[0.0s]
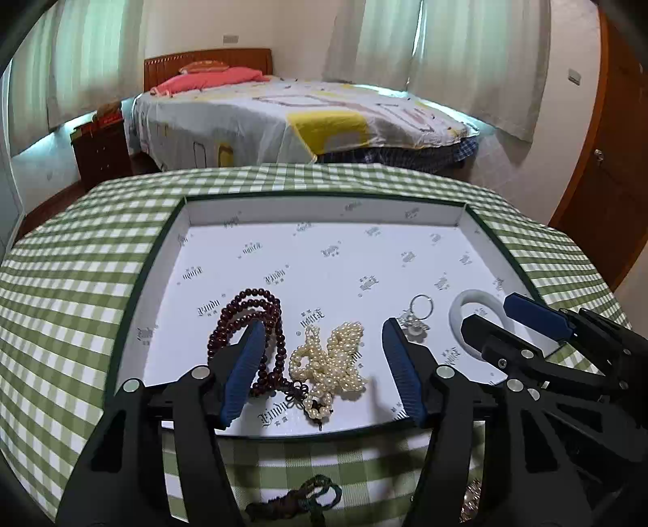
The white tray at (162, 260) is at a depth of 17.3 centimeters.
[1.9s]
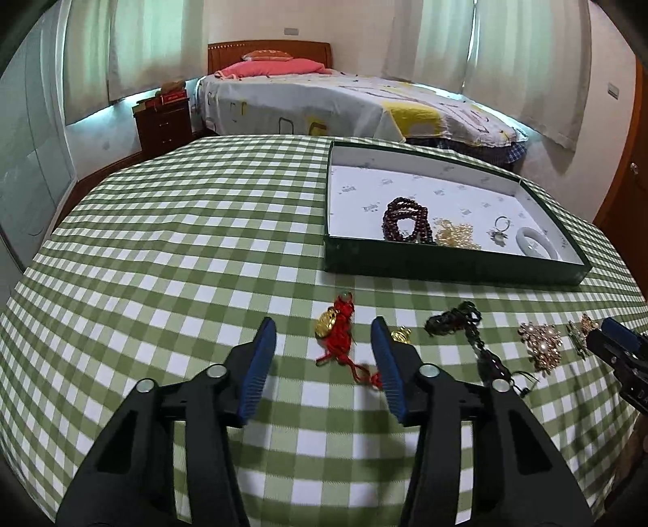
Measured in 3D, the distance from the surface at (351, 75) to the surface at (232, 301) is 262.8 centimeters.
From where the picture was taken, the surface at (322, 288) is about 17.7 centimeters away.
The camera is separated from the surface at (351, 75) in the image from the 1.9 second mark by 196.6 centimeters.
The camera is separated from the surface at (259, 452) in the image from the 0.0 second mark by 10.4 centimeters.
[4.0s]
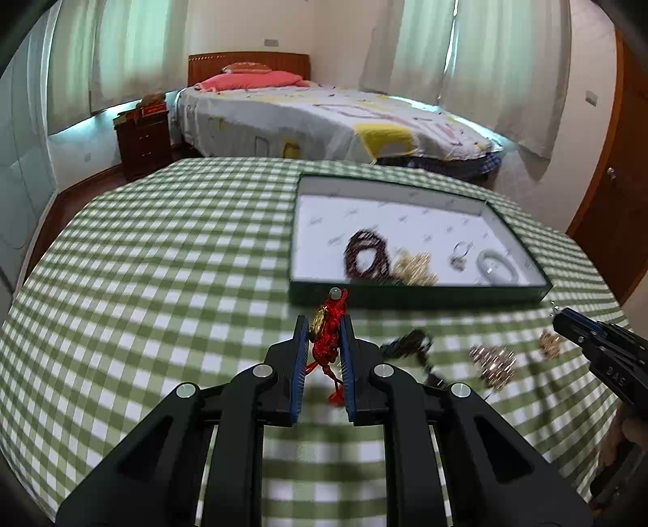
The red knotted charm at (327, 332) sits 11.4 centimeters from the camera.
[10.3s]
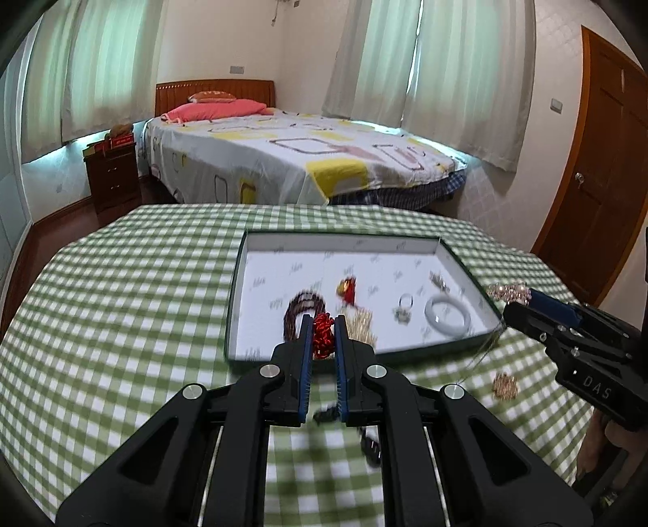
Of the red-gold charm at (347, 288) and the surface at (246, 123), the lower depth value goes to the red-gold charm at (347, 288).
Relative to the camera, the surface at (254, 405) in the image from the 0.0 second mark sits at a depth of 12.3 centimeters.
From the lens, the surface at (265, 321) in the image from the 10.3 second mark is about 26.2 centimeters away.
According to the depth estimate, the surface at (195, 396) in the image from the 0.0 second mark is 6.1 centimeters from the camera.
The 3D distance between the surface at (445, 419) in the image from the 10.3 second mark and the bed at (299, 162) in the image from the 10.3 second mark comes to 57.9 centimeters.
